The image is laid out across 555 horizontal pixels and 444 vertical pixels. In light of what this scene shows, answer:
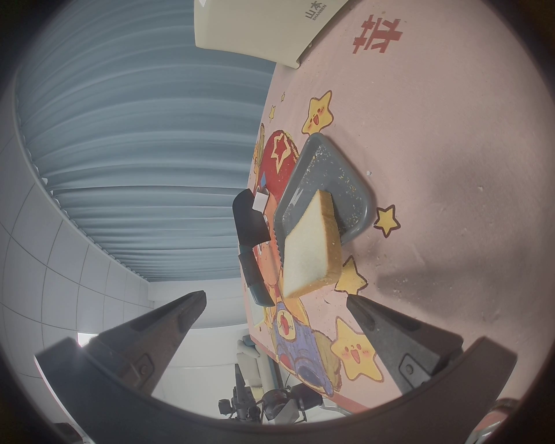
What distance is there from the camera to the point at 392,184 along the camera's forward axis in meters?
0.079

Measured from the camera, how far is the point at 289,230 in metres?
0.215

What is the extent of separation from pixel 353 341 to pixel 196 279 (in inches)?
156.61

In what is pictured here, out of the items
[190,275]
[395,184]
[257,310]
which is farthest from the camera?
[190,275]

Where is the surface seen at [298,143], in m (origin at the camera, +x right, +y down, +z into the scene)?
(0.029, -0.108, 0.191)

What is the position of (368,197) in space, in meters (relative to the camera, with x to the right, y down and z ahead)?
(0.061, -0.016, 0.091)

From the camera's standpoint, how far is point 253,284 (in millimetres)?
236

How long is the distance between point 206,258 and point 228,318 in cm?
198.7

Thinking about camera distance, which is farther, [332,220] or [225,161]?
[225,161]

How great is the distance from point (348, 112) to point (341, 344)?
0.692 feet

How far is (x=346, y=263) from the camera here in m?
0.116

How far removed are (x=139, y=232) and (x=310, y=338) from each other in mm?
2074

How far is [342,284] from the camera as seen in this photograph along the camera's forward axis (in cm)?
12.0

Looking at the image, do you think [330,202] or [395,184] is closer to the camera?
[395,184]

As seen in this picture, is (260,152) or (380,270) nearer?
(380,270)

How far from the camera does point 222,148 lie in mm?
921

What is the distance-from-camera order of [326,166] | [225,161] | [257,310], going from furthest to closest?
[225,161], [257,310], [326,166]

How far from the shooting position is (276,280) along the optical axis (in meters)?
0.279

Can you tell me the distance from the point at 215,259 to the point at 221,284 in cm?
151.2

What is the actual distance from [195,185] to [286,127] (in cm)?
103.5

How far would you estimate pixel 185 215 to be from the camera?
4.412 feet

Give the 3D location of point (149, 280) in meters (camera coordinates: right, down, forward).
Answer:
(-3.179, 1.451, 2.866)

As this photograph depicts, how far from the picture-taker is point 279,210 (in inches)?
9.06
